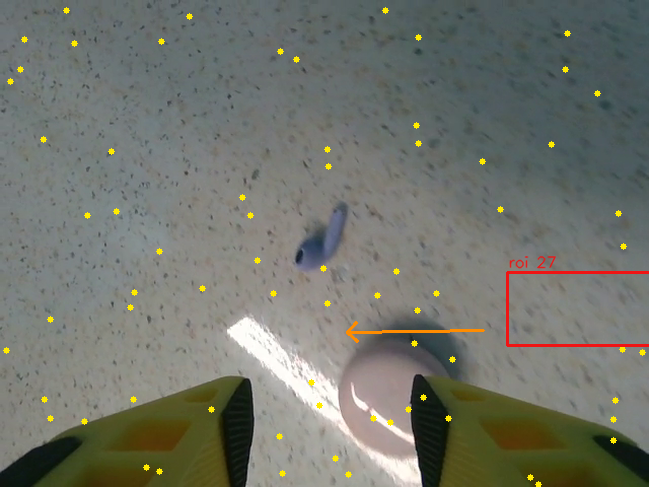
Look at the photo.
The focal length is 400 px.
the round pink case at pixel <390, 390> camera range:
161 mm
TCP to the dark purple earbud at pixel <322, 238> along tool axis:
101 mm
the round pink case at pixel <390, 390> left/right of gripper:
Right
